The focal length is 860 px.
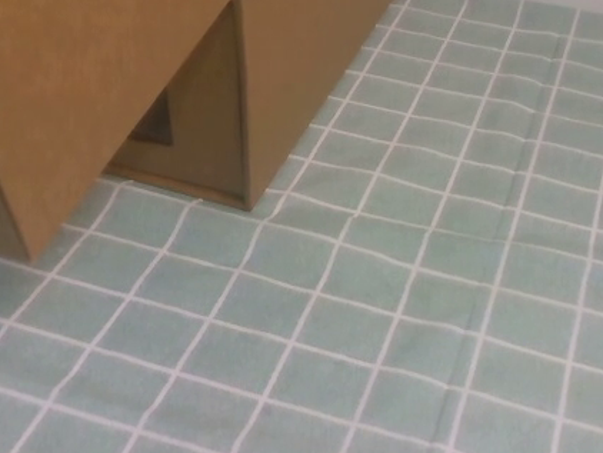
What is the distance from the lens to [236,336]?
47.2 centimetres

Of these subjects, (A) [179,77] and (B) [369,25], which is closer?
(A) [179,77]

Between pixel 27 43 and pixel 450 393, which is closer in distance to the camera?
pixel 27 43

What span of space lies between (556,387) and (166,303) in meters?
0.218

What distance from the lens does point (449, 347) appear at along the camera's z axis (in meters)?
0.468

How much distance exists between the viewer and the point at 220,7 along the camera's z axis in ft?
1.391

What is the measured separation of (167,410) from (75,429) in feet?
0.144

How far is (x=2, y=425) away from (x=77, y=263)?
4.57 inches

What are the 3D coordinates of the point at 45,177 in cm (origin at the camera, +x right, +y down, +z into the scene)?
(-9.3, -1.8, 32.3)

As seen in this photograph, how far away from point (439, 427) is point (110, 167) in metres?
0.281

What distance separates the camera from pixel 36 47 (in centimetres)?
29.3

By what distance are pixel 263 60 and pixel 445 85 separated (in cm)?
22.8

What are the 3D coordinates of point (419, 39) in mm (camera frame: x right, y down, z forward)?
(100, -159, 736)

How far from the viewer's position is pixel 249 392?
44.2 centimetres

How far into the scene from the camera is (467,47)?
0.727 metres

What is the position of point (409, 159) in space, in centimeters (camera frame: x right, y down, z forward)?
(7.6, -4.7, 60.4)

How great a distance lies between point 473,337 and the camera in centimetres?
47.4

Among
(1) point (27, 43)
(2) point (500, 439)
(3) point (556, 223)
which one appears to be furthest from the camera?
(3) point (556, 223)

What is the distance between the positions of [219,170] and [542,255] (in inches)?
8.14

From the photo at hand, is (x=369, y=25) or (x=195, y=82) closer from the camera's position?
(x=195, y=82)

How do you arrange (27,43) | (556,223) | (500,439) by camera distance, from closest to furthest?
(27,43) < (500,439) < (556,223)

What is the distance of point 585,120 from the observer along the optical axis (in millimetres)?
648

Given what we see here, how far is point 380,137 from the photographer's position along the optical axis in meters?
0.623
